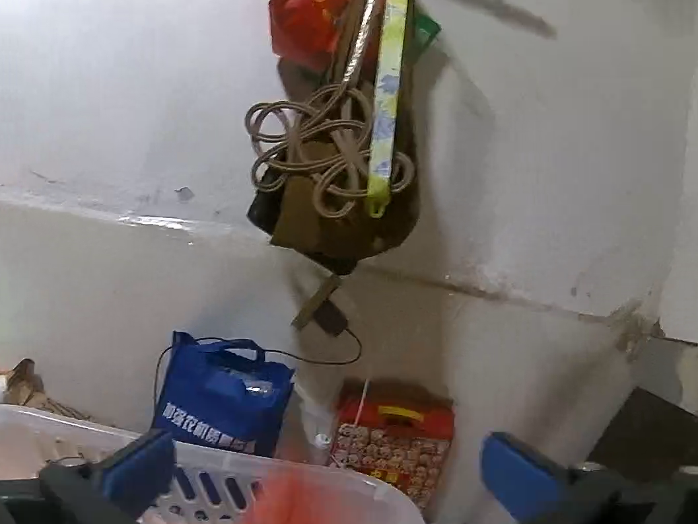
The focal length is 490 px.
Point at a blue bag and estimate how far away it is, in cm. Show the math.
Position in the image: (223, 400)
Edges: (164, 379), (286, 406)
Apparent size = √((286 − 164)² + (406 − 379)²) = 125 px
Real size ≈ 25.0 cm
Depth = focal length × real size / apparent size = 490 × 25.0 / 125 = 98.0 cm
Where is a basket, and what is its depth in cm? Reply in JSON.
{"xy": [205, 505], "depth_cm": 29.0}
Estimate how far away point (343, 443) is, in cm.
104.8
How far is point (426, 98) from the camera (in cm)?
98.6
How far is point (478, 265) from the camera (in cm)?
105.7
